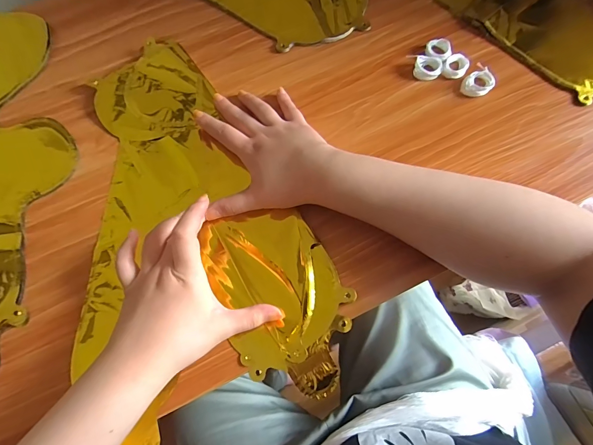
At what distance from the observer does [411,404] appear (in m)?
0.43

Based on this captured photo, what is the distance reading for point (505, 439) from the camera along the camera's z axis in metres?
0.42

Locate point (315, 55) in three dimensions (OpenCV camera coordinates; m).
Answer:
(0.024, -0.200, 0.415)

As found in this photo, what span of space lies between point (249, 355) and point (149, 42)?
384mm

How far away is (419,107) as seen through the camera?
387 millimetres

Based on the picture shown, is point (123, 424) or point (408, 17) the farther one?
point (408, 17)

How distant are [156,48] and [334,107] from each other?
22.8 cm

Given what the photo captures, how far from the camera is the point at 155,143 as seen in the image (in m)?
0.40

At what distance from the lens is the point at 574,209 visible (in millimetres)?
267

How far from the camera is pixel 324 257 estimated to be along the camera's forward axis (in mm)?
336

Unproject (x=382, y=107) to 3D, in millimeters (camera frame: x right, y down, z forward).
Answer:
(99, -131, 390)

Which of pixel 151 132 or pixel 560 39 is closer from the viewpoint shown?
pixel 151 132

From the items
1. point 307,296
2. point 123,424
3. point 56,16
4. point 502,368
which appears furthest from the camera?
point 502,368

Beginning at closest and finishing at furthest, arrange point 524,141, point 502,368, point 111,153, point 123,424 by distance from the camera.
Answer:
point 123,424 < point 524,141 < point 111,153 < point 502,368

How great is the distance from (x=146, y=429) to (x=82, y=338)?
10.7cm

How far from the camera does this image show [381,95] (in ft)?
1.30

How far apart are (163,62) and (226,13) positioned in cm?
10.6

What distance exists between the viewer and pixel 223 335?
0.971 ft

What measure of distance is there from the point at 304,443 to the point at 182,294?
0.31 metres

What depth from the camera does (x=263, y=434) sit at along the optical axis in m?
0.48

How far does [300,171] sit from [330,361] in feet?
0.59

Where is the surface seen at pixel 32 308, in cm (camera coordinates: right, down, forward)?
(-26.1, 8.7, 34.2)

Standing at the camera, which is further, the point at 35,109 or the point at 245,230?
the point at 35,109
